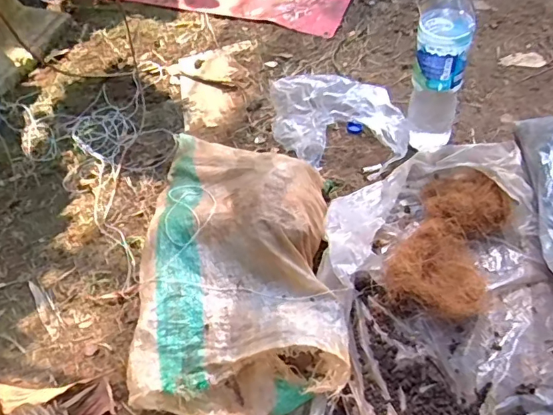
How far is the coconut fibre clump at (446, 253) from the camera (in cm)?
75.5
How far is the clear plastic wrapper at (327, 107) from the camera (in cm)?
90.8
